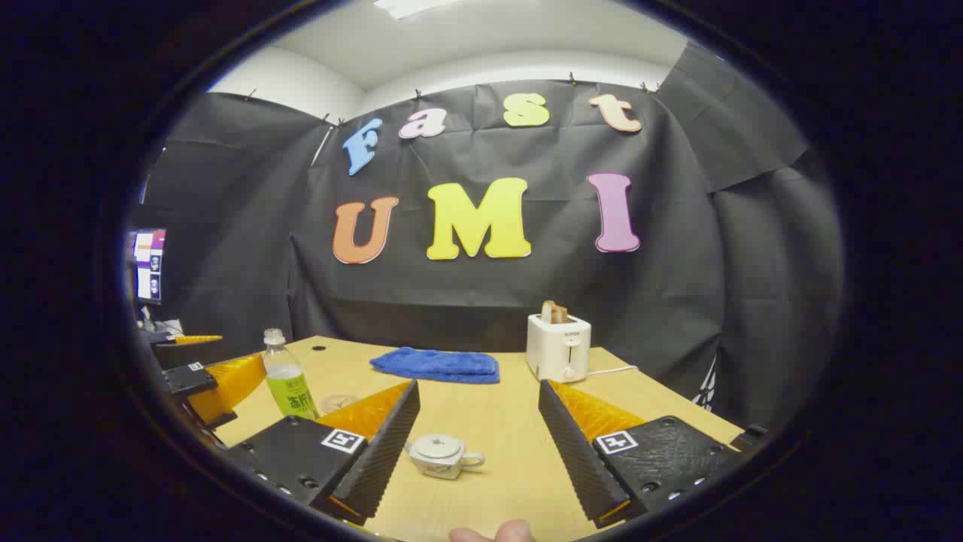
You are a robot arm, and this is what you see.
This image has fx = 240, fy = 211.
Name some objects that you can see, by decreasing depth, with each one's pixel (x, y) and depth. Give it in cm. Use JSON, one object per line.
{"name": "colorful letter sign", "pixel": [357, 144], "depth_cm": 91.7}
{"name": "colorful letter sign", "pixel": [428, 123], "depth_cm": 85.3}
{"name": "colorful letter sign", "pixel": [344, 249], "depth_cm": 85.2}
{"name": "colorful letter sign", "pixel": [521, 109], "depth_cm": 77.3}
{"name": "colorful letter sign", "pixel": [499, 209], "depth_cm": 76.1}
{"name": "colorful letter sign", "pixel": [617, 235], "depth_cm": 65.5}
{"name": "blue towel", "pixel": [408, 362], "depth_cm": 61.3}
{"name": "white toaster", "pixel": [557, 352], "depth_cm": 50.2}

